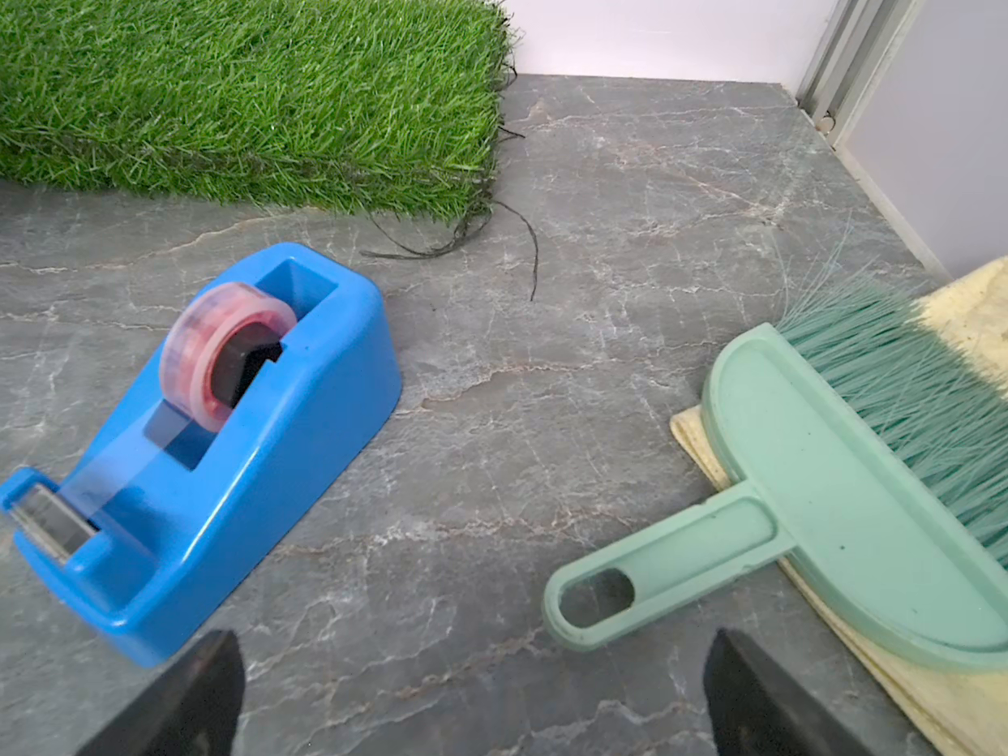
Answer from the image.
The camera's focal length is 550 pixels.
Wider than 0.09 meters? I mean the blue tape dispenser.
No.

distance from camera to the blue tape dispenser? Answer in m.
0.156 meters.

